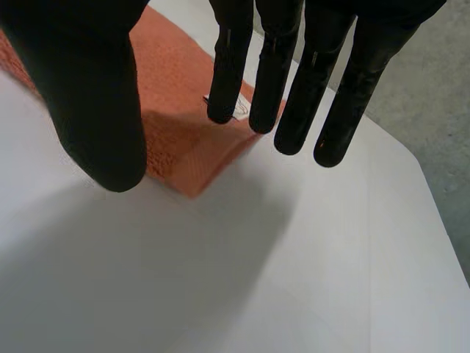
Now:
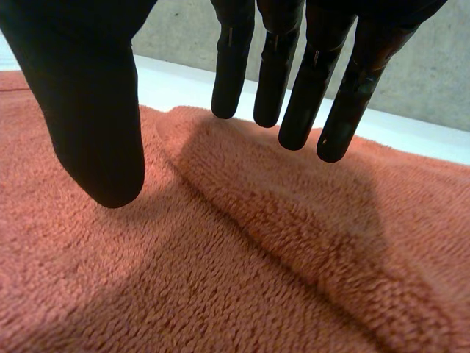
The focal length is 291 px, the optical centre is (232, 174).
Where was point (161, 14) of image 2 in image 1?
out of view
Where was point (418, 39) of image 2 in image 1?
out of view
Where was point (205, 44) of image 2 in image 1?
out of view
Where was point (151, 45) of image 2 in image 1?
out of view
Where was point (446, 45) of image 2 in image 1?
out of view
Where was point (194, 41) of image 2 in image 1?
out of view
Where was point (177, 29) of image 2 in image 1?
out of view
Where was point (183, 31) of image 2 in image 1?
out of view
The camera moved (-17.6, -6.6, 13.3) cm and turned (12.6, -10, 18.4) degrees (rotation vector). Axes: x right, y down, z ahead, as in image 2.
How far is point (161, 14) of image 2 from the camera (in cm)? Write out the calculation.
In image 1: out of view, so can't triangulate
Estimated depth ≈ 63.0 cm
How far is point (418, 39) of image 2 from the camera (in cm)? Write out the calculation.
In image 1: out of view, so can't triangulate
Estimated depth ≈ 46.4 cm
